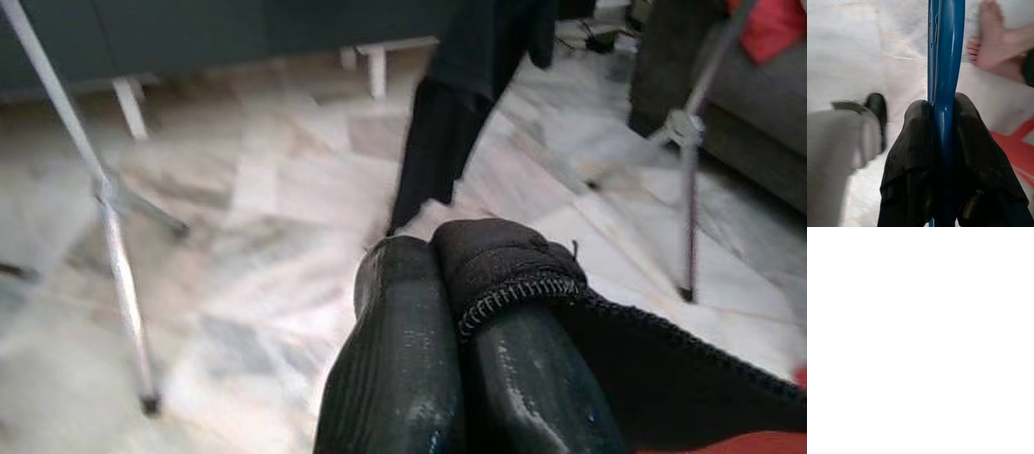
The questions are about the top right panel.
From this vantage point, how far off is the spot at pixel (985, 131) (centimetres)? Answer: Approximately 6.7 centimetres.
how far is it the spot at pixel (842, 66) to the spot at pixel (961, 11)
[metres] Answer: Roughly 0.589 metres in a straight line.
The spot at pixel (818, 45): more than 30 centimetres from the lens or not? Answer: Yep
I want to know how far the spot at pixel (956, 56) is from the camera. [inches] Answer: It's 2.6 inches away.
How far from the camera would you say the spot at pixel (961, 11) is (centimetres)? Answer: Looks like 6.5 centimetres.
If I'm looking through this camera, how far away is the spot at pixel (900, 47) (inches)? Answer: Roughly 23.2 inches.
